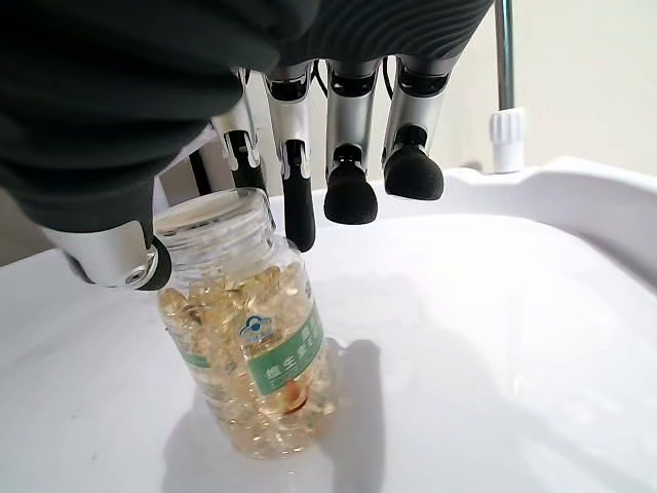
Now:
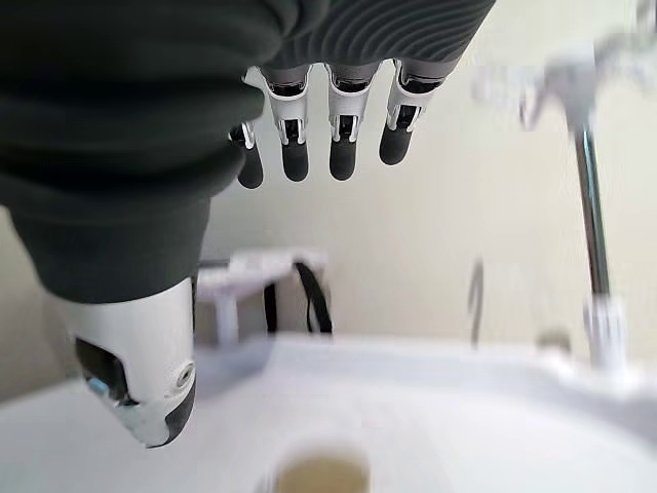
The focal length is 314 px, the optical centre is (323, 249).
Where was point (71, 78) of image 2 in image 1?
on the gripper
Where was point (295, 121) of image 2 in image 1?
moved
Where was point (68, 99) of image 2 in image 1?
on the gripper
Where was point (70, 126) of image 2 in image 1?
on the gripper
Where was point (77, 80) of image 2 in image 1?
on the gripper
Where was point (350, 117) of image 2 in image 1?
moved
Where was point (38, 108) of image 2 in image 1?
on the gripper
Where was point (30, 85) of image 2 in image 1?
on the gripper
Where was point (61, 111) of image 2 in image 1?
on the gripper
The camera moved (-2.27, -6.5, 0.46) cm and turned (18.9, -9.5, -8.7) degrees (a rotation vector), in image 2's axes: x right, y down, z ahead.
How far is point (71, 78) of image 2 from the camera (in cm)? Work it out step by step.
In image 1: it moves with the camera, so can't triangulate
Depth ≈ 4.3 cm
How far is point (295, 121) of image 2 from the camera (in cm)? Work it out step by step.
In image 1: it moved, so can't triangulate
Depth ≈ 12.8 cm
